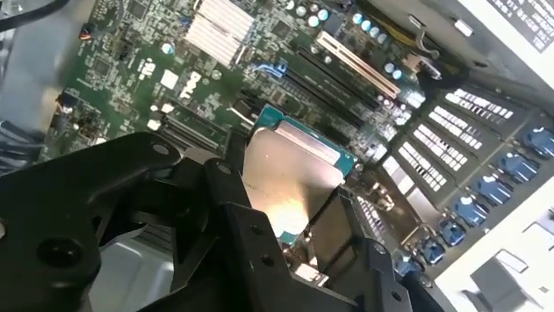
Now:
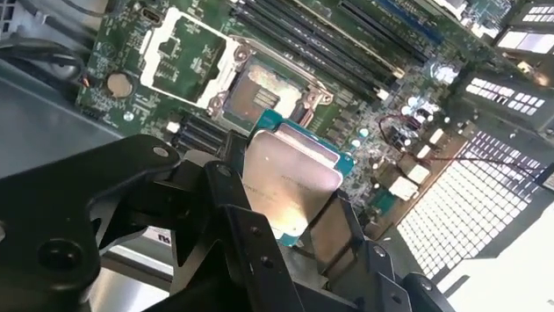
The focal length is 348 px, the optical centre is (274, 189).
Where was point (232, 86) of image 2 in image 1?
hidden
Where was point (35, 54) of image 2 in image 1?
out of view
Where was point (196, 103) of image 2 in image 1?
hidden
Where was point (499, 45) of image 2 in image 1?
[383, 164]
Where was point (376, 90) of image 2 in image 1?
hidden
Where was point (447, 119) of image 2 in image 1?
hidden
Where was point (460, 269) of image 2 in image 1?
out of view
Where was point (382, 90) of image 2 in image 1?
hidden
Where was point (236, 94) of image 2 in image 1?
hidden
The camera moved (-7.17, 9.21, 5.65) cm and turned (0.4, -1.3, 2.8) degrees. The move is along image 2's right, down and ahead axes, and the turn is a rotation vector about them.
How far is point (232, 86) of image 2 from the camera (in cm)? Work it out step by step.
Same point in image 1: hidden, so can't triangulate
Estimated depth ≈ 29.6 cm
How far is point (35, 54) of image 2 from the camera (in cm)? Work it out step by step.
Same point in image 1: out of view, so can't triangulate
Estimated depth ≈ 29.5 cm
